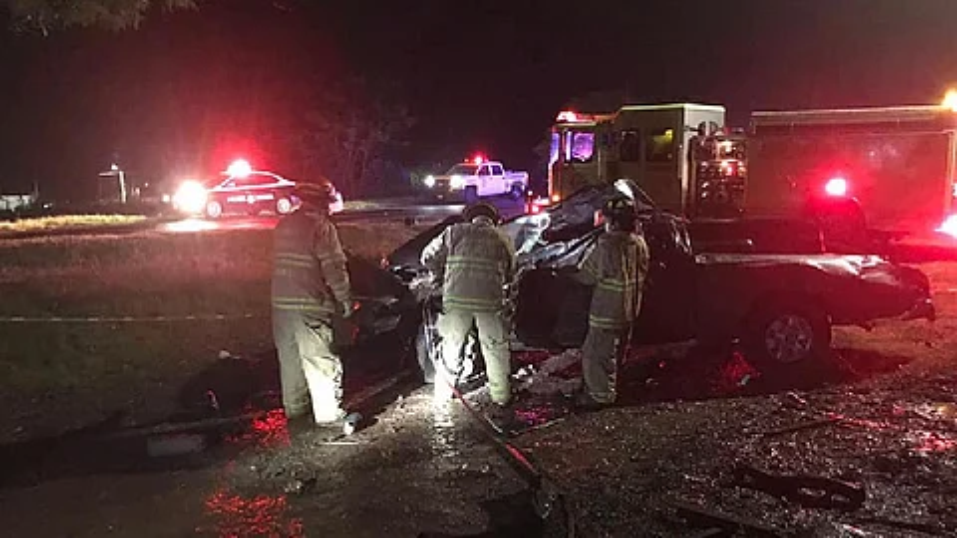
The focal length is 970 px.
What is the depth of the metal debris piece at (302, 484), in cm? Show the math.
Edge pixels: (285, 487), (316, 484)
Real span ≈ 18.9 cm
Apparent span = sqrt((316 - 285)^2 + (487 - 484)^2) = 31 px
Depth = focal length * real span / apparent span = 970 * 18.9 / 31 = 591.4 cm
